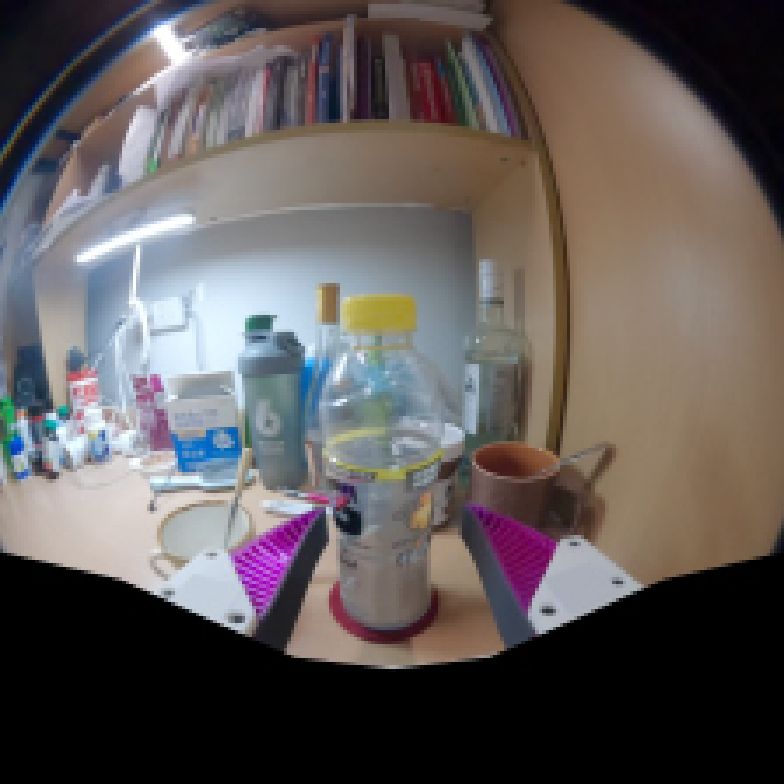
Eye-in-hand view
Input: How far from the camera would you say the bottle @ x=379, y=411 is in inches? Round it. Reply in plain English.
Output: Approximately 6 in.
Input: How far are the bottle @ x=379, y=411 and the brown mug @ x=505, y=484 from each other in inches? Round it. Reply in plain English.
Output: Approximately 7 in.
Input: Am I right that the bottle @ x=379, y=411 is wider than 6 in? Yes or no?
Output: no
Input: Which one is more distant from the lens: the yellow cap @ x=372, y=313 or the brown mug @ x=505, y=484? Reply in plain English.
Output: That would be the brown mug.
